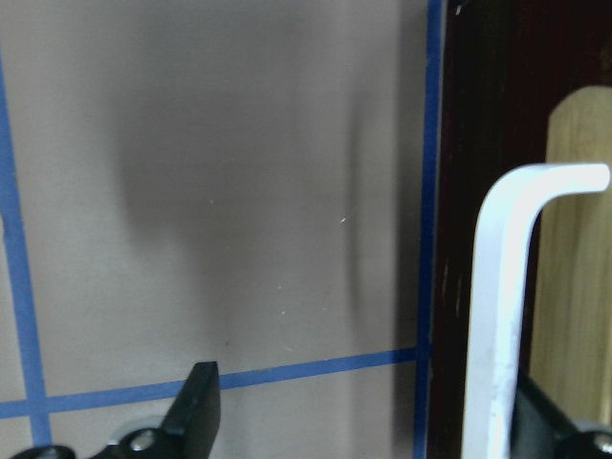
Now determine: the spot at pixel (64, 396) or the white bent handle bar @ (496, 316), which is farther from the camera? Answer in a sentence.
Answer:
Out of the spot at pixel (64, 396) and the white bent handle bar @ (496, 316), the one further from the camera is the spot at pixel (64, 396).
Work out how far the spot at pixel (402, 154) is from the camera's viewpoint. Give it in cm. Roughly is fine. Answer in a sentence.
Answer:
Measured from the camera, the spot at pixel (402, 154) is 28 centimeters away.
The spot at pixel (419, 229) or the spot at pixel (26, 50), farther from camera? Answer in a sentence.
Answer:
When the spot at pixel (419, 229) and the spot at pixel (26, 50) are compared by camera distance, the farther is the spot at pixel (419, 229).
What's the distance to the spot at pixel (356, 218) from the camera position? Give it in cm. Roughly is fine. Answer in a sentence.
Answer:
From the lens, the spot at pixel (356, 218) is about 28 centimeters away.
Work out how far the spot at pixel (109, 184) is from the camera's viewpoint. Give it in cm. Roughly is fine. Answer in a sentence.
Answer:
From the lens, the spot at pixel (109, 184) is about 23 centimeters away.
